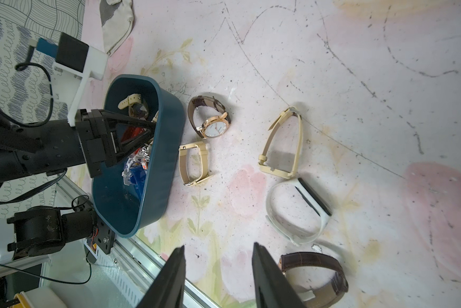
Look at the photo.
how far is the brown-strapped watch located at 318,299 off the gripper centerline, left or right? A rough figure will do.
11 cm right
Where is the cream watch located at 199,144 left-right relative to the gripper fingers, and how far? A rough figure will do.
3 cm left
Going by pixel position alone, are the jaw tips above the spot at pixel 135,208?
no
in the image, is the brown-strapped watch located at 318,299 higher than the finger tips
no
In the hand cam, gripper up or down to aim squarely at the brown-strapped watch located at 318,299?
down
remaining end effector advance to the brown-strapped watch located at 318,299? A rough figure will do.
4 cm
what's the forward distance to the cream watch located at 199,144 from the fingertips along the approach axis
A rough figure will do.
18 cm
